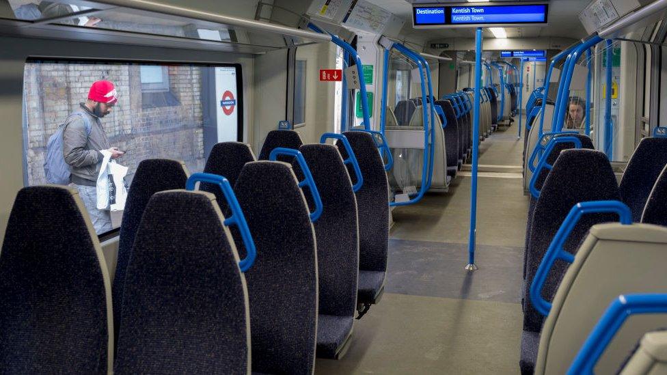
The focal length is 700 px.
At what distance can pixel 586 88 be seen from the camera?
661 centimetres

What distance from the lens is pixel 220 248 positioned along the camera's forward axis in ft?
5.99

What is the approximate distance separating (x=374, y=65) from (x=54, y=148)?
466 centimetres

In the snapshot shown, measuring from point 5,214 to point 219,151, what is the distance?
1068 millimetres

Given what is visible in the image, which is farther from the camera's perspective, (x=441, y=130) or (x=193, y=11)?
(x=441, y=130)

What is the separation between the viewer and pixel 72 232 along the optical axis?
1.96m

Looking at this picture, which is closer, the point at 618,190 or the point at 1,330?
the point at 1,330

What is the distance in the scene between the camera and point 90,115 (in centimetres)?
356

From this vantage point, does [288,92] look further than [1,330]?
Yes

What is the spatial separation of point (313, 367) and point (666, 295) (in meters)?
1.83

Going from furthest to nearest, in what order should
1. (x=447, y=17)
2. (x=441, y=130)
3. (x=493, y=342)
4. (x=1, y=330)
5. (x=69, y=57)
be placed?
1. (x=441, y=130)
2. (x=447, y=17)
3. (x=493, y=342)
4. (x=69, y=57)
5. (x=1, y=330)

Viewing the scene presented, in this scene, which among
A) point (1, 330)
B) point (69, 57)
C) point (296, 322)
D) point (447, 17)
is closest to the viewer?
point (1, 330)

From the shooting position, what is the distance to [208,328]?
6.23 feet

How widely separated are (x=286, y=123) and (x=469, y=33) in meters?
7.76

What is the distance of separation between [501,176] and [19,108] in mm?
8656

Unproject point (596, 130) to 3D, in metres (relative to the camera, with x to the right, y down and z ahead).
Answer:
(2.49, -0.54, 6.60)

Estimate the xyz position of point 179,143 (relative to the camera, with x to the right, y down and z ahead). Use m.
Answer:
(-1.01, -0.29, 4.56)

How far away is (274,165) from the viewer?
8.16 ft

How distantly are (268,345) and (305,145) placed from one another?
3.51 ft

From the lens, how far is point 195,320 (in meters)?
1.90

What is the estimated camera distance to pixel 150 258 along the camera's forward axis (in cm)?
188

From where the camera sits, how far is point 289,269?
263 centimetres

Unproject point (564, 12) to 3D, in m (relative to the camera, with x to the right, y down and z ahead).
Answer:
(3.15, -2.39, 9.49)
